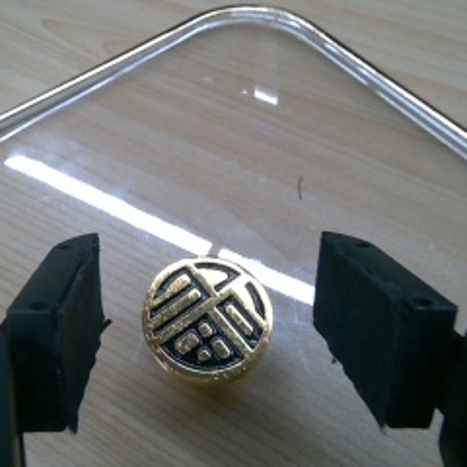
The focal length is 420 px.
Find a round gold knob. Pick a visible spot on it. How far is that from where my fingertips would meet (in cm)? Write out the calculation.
Where the fingertips would meet: pixel (206, 258), depth ≈ 11.2 cm
Round gold knob: pixel (205, 314), depth ≈ 9.0 cm
Forward = object depth − fingertip depth = 9.0 − 11.2 = -2.2 cm
Right of the fingertips ≈ -0.2 cm
Down from the fingertips ≈ 1.1 cm
Straight-line distance = √(forward² + right² + down²) = √((-2.2)² + (-0.2)² + 1.1²) = 2.5 cm
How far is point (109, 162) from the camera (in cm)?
16.8
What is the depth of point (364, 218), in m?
0.151
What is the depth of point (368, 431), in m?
0.118
